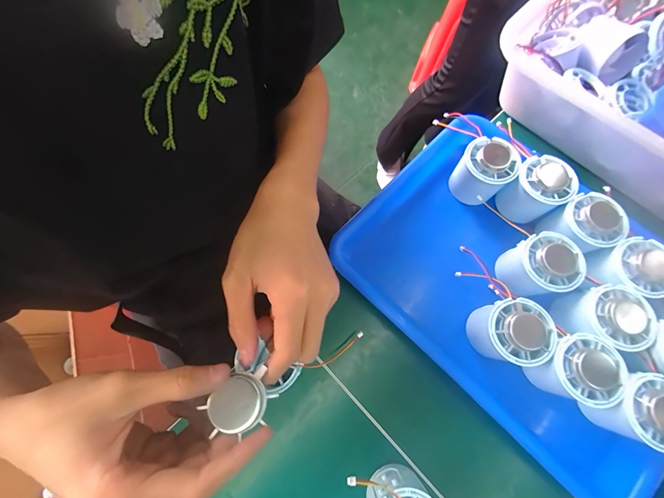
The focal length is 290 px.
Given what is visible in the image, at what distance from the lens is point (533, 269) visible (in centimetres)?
26.2

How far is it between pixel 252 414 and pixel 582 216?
327 mm

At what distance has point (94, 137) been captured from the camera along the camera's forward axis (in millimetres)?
254

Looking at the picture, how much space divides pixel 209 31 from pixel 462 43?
62.7 centimetres

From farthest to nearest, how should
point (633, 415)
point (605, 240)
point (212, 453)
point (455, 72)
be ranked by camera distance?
point (455, 72) → point (605, 240) → point (633, 415) → point (212, 453)

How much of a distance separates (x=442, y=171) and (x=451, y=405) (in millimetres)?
255

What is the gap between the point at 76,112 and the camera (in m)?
0.244

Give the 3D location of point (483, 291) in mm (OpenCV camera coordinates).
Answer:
(161, 45, 305)

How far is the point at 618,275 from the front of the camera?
0.260 m

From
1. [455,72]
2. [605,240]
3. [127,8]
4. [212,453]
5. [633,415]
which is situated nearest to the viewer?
[127,8]

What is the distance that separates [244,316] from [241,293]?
14 mm

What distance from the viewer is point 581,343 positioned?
24.1 cm

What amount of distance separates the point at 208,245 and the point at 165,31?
0.618 ft

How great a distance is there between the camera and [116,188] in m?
0.266

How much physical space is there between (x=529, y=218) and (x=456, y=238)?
3.00 inches

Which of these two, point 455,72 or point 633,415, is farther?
point 455,72

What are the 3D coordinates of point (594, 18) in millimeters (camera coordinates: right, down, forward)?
(292, -256, 320)

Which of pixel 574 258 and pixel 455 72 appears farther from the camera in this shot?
pixel 455 72

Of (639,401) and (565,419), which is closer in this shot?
(639,401)

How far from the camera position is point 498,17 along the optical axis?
19.39 inches

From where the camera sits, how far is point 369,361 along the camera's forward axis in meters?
0.292

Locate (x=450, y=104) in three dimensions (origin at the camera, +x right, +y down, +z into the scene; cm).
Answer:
(29.1, -35.6, 70.8)

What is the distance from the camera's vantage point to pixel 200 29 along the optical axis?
16.5 centimetres
